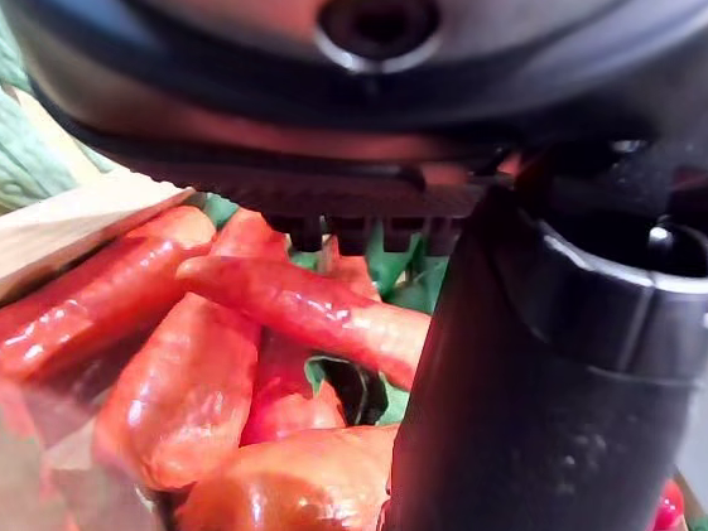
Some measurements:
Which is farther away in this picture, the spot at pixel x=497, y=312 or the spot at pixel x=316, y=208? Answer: spot at pixel x=316, y=208
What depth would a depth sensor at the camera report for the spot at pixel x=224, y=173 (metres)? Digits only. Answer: 0.06
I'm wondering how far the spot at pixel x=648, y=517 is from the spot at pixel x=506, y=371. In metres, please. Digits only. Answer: 0.03
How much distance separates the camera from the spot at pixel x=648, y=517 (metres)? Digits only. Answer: 0.05
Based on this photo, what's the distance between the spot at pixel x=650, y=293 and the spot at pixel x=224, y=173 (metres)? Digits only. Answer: 0.06
